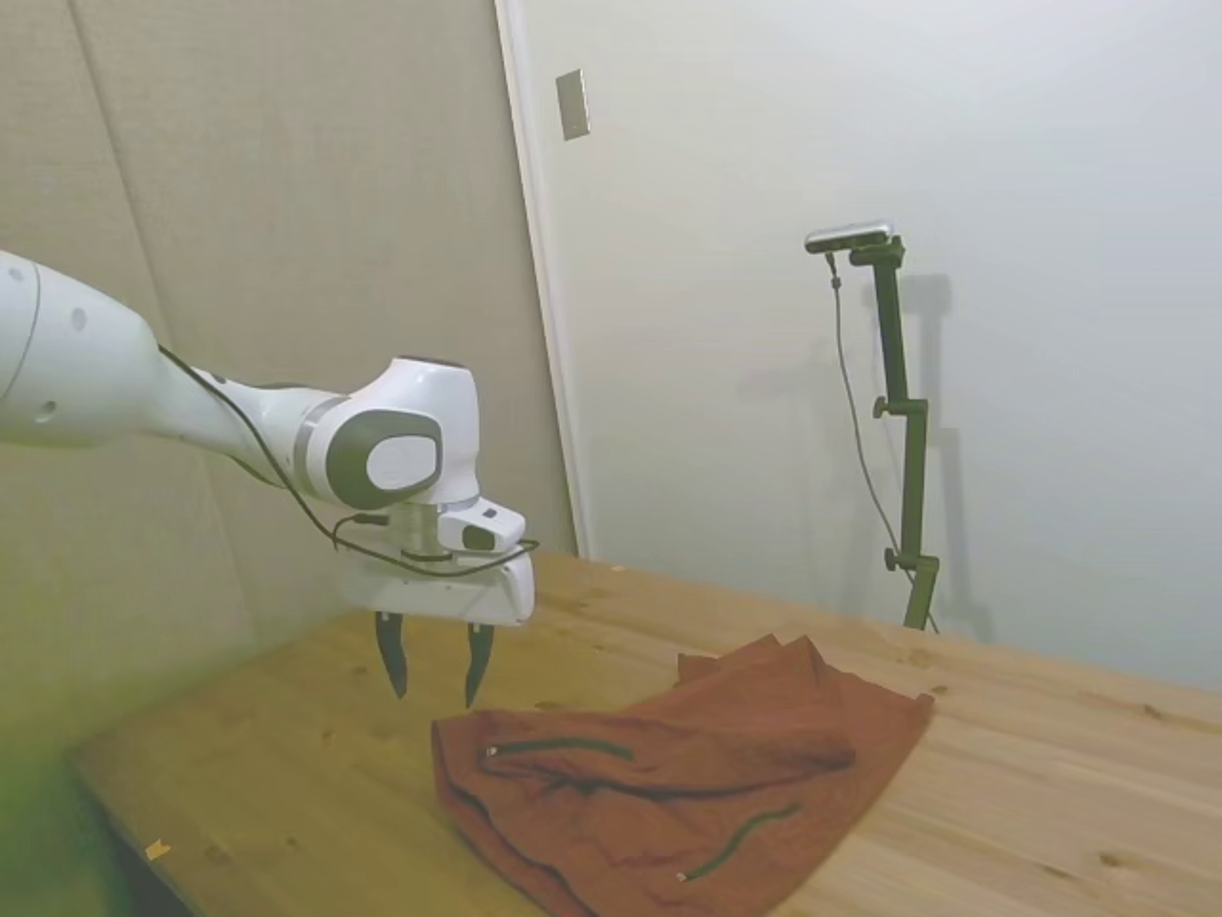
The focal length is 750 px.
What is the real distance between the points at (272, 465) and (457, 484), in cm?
16.1
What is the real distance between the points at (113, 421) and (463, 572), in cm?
34.2
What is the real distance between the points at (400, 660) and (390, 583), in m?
0.086
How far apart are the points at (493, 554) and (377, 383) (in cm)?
19.1
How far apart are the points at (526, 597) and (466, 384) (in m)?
0.211
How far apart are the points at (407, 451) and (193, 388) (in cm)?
17.4
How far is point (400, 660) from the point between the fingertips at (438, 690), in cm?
5.2
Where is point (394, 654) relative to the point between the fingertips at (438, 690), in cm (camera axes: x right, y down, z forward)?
-4.2, -4.1, -1.3
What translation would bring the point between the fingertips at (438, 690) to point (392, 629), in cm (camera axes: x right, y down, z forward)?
-4.2, -6.8, -1.8
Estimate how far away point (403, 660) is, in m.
0.776
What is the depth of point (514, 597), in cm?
72.2
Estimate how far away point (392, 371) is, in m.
0.671
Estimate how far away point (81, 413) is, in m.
0.443
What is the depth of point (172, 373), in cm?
58.1
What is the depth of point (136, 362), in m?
0.463
